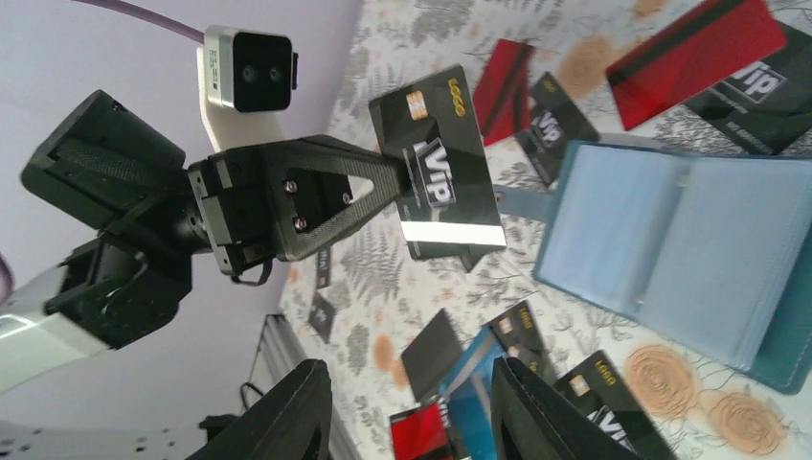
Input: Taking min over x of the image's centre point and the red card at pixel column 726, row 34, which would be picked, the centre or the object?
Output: The centre
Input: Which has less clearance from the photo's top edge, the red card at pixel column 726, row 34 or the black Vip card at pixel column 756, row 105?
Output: The red card
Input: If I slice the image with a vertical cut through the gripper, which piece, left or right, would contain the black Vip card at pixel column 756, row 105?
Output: Right
